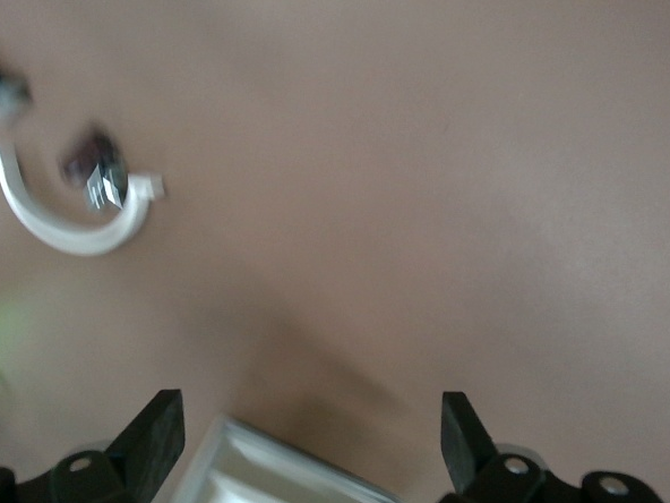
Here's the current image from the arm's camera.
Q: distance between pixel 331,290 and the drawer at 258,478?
28.1 centimetres
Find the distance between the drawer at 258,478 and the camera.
57.8 centimetres
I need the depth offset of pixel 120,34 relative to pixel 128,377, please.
-16.3 centimetres
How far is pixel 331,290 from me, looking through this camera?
50.8 centimetres
